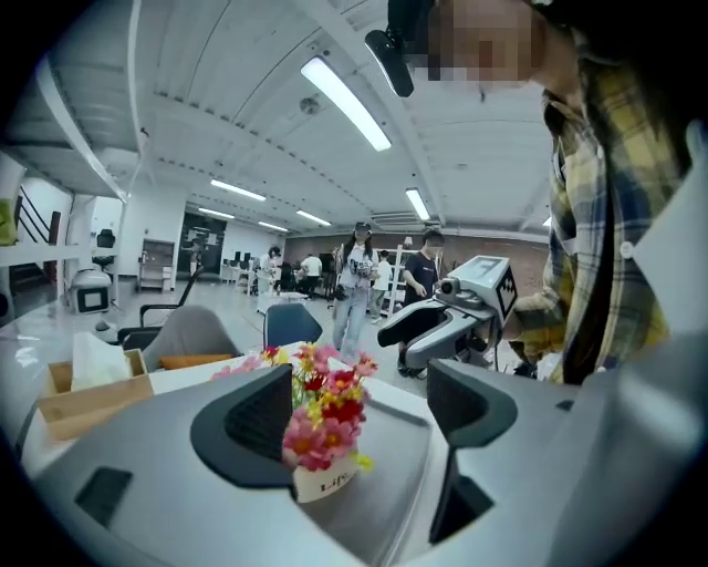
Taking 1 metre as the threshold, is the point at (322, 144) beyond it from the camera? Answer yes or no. yes
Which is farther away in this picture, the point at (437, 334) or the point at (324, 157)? the point at (324, 157)
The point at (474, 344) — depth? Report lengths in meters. 0.17 metres
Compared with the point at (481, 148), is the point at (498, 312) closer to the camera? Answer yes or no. yes
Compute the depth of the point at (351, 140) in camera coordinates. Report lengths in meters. 1.74 metres
